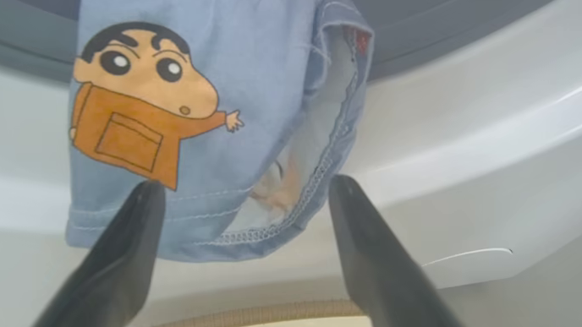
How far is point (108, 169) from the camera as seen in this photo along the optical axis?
0.122m

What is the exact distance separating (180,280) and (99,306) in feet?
0.643

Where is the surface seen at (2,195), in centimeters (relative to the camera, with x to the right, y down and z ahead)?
(-12.3, 1.4, 16.9)

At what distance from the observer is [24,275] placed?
21.3 centimetres

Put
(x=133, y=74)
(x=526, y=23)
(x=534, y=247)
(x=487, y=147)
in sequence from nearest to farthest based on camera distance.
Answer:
(x=133, y=74) → (x=526, y=23) → (x=487, y=147) → (x=534, y=247)

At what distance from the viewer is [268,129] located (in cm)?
12.3

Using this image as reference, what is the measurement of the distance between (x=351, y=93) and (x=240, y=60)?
45mm

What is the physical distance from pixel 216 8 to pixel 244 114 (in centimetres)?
3.1

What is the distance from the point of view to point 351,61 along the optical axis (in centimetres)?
13.7

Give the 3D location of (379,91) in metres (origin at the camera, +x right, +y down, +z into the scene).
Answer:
(0.036, -0.030, 0.173)

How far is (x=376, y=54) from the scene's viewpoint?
0.151 metres

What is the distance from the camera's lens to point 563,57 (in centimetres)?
17.7

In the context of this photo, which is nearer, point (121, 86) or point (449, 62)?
point (121, 86)

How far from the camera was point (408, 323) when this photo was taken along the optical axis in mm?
69

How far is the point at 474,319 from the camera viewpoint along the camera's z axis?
42.0 cm

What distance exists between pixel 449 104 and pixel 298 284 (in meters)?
0.168

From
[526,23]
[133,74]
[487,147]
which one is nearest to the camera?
[133,74]

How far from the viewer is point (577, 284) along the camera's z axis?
45.5 centimetres

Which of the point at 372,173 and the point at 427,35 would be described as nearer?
the point at 427,35

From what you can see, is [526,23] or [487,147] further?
[487,147]

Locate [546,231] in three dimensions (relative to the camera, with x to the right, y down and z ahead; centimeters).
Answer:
(18.3, 4.9, 31.7)

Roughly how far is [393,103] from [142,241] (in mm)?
128

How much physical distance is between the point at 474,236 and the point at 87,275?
26.7 cm
